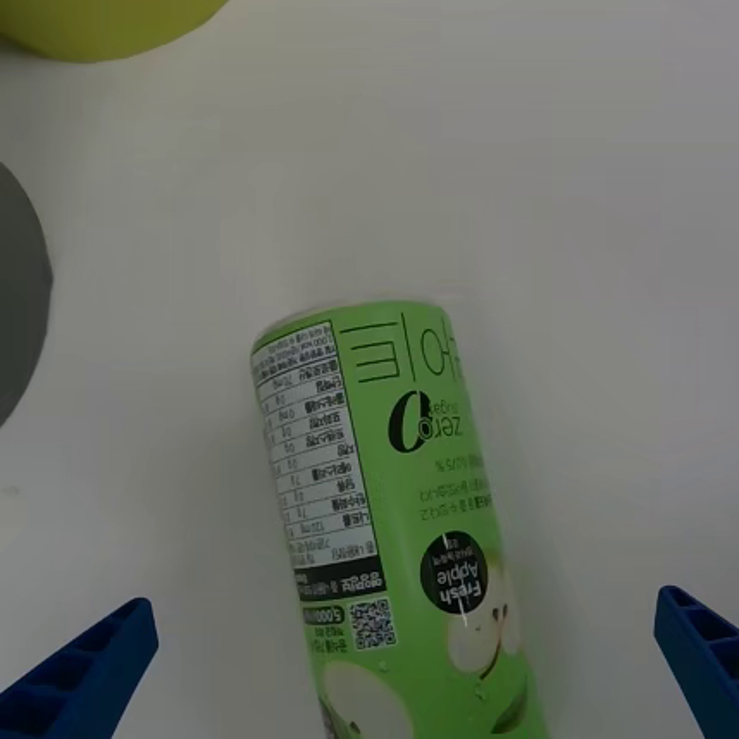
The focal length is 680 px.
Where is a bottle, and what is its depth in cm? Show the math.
Location: (407, 589)
Edge pixels: (310, 666), (517, 620)
Apparent size = √((517 − 310)² + (666 − 620)²) = 212 px
Actual size ≈ 5.9 cm
Distance from the camera = focal length × actual size / apparent size = 680 × 5.9 / 212 = 18.9 cm
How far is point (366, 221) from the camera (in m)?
0.251
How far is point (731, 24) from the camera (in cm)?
23.2
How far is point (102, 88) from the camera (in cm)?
27.6
